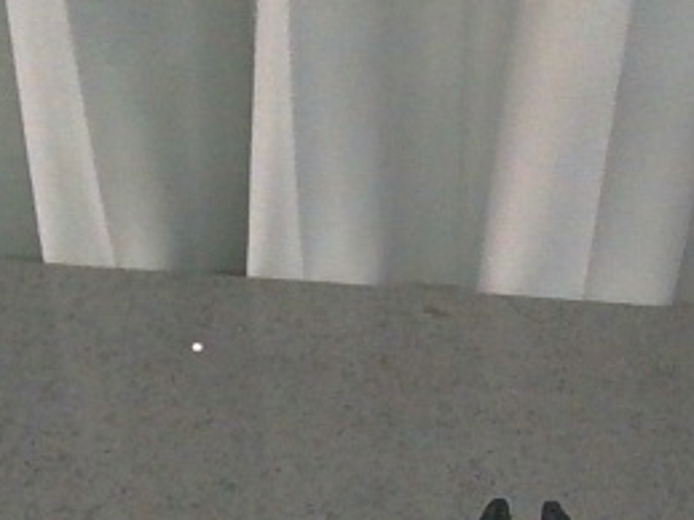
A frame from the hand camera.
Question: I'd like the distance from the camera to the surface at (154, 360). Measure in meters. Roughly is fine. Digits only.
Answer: 0.60

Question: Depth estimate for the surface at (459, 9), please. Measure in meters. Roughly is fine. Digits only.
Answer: 0.61

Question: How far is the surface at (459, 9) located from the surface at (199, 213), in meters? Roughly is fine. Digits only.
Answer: 0.22

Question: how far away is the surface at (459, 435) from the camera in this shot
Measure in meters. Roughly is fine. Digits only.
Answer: 0.55

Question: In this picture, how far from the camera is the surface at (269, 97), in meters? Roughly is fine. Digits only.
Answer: 0.61

